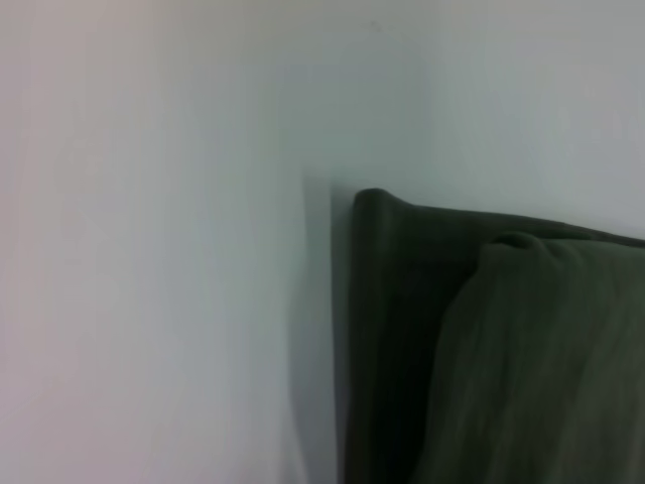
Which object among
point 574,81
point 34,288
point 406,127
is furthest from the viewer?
point 574,81

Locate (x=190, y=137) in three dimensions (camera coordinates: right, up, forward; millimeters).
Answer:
(-35, 30, 172)

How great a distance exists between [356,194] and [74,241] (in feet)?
0.295

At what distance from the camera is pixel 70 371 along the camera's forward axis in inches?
5.74

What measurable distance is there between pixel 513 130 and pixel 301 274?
12.7 centimetres

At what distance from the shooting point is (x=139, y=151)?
0.163 m

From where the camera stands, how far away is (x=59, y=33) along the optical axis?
15.5cm

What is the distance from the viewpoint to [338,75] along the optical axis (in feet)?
0.679

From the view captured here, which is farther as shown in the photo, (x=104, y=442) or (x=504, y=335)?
(x=504, y=335)

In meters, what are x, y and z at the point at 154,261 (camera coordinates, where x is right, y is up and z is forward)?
(-0.042, -0.004, 0.161)

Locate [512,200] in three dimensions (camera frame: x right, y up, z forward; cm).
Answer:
(8.1, 1.9, 25.3)

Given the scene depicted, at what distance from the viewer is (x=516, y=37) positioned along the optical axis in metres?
0.269

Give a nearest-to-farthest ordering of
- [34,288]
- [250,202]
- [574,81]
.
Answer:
[34,288] < [250,202] < [574,81]

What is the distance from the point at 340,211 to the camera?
0.200 meters

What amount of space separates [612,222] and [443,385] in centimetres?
16.1

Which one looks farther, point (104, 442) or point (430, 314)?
point (430, 314)

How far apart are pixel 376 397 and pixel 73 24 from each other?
0.440ft

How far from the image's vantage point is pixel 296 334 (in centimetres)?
18.5

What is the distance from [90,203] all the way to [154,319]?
33mm

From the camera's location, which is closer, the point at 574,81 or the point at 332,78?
the point at 332,78

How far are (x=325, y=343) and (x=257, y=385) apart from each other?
27mm

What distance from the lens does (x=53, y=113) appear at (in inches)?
5.96

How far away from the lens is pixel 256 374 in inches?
6.90
